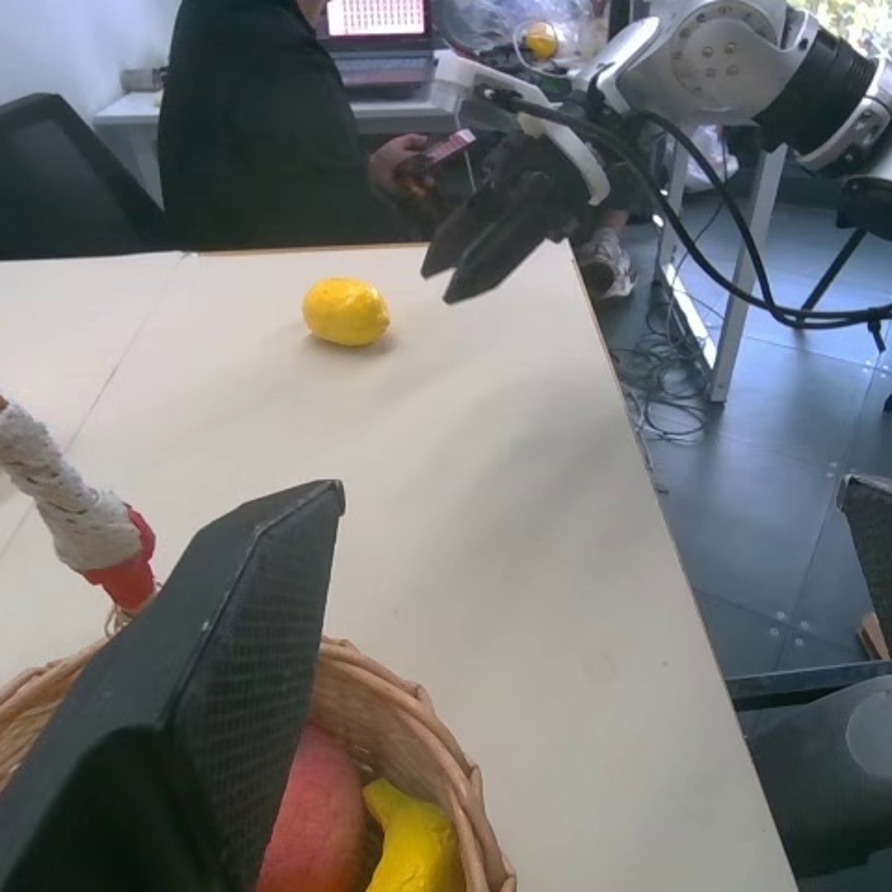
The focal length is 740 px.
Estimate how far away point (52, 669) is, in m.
0.26
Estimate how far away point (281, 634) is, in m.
0.08
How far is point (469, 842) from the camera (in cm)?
21.3
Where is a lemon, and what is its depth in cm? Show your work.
Position in the image: (346, 311)
Edges: (303, 311), (387, 311)
Size in pixels = 387 − 303 = 84 px
Actual size ≈ 6.6 cm
Distance from the camera = focal length × actual size / size in pixels = 740 × 6.6 / 84 = 58.1 cm
